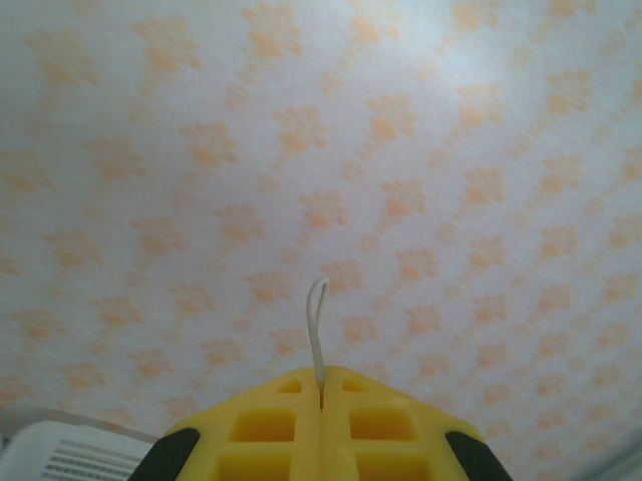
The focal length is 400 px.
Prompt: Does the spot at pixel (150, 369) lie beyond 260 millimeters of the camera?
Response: yes

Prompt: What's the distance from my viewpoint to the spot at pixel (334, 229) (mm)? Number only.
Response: 463

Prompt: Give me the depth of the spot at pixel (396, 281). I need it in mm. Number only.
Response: 508

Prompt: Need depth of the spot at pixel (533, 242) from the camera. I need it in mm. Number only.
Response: 502

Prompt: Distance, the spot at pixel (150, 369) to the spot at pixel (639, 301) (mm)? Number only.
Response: 705

